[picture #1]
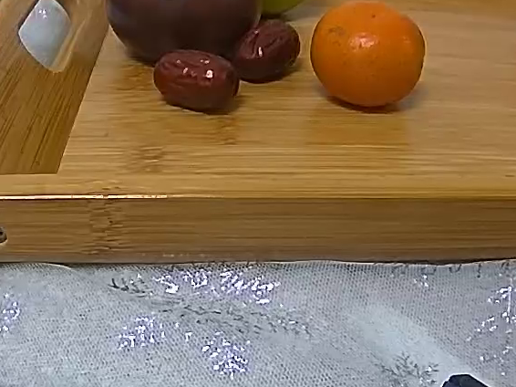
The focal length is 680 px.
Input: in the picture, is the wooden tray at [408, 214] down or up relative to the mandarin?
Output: Down
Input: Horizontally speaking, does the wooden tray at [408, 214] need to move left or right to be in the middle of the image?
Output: Left
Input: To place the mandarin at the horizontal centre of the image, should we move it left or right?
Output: Left
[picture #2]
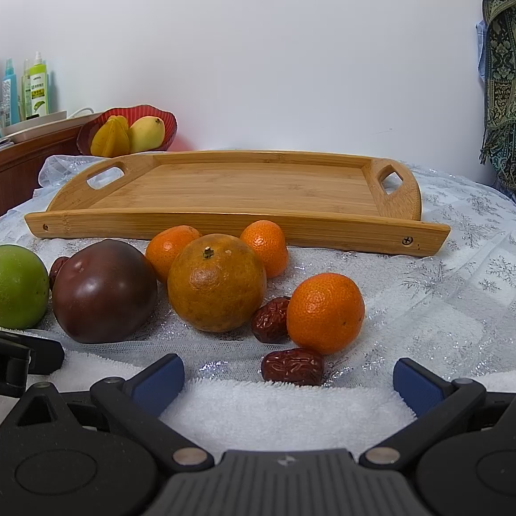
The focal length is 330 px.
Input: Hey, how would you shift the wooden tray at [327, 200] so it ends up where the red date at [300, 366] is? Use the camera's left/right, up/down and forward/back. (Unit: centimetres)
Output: 3.2 cm to the left, then 11.5 cm down, then 16.5 cm back
